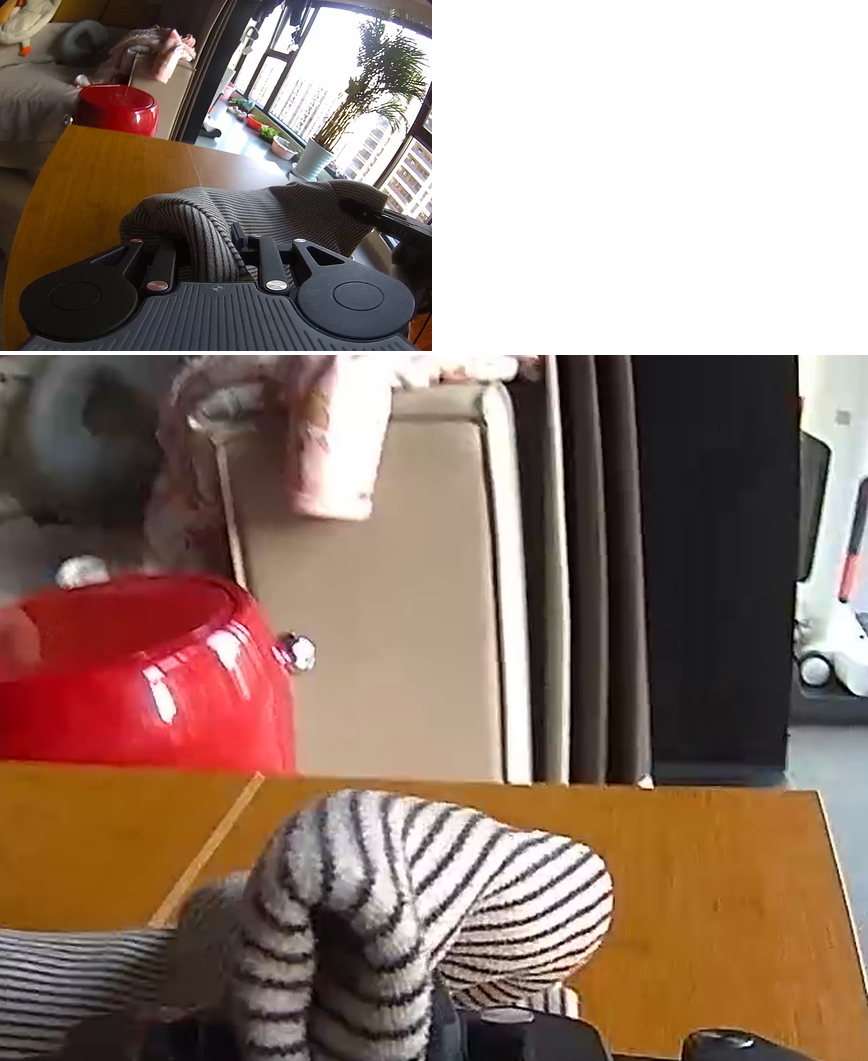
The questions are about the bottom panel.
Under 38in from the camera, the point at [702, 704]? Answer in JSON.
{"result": false}
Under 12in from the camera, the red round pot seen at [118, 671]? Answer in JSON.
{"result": false}
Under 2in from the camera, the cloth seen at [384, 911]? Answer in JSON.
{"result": false}
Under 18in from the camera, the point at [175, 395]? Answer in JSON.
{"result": false}
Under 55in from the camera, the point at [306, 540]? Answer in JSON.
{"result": true}
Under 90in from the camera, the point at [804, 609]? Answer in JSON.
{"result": true}
